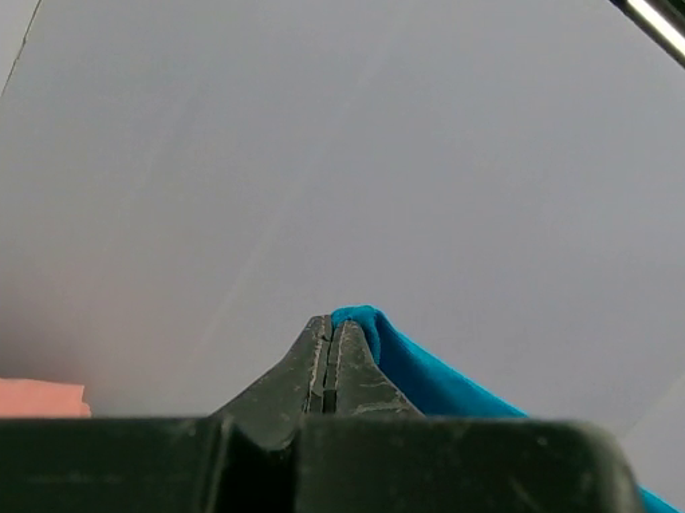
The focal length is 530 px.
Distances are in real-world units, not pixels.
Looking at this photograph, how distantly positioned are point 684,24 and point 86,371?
6.675 ft

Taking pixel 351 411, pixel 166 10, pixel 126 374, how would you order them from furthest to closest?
pixel 126 374 > pixel 166 10 > pixel 351 411

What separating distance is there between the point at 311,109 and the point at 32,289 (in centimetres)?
48.5

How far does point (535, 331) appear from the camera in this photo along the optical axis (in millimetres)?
919

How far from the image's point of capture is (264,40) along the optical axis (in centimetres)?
69.1

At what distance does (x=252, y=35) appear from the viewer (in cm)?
68.7

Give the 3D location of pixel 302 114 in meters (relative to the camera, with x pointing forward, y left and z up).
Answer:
(0.733, 0.055, 0.195)

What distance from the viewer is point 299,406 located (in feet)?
0.28

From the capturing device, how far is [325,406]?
8.6 centimetres

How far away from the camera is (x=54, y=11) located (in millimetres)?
645

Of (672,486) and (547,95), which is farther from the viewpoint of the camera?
(672,486)

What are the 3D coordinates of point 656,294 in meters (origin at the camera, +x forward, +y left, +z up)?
(0.921, -0.563, -0.067)

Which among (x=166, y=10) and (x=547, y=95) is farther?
(x=547, y=95)

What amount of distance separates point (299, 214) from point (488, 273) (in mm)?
328

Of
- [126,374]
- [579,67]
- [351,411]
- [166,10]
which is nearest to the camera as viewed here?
[351,411]

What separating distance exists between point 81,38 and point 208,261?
0.33m

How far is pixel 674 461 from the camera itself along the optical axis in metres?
0.93

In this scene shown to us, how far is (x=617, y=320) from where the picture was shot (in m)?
0.93

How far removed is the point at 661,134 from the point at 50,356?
3.328 feet

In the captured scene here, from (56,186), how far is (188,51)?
0.26 metres

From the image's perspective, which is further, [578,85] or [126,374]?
[126,374]

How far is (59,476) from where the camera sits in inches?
1.27

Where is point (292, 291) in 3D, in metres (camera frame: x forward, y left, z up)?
(0.834, 0.078, -0.056)
